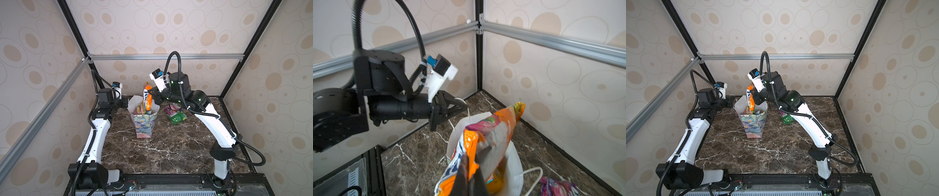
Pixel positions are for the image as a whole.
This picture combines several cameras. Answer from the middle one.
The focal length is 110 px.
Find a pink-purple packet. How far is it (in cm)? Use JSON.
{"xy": [556, 186], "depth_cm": 39.8}
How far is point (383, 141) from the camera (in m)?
0.62
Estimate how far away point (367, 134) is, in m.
0.54
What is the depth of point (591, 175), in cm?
45.8
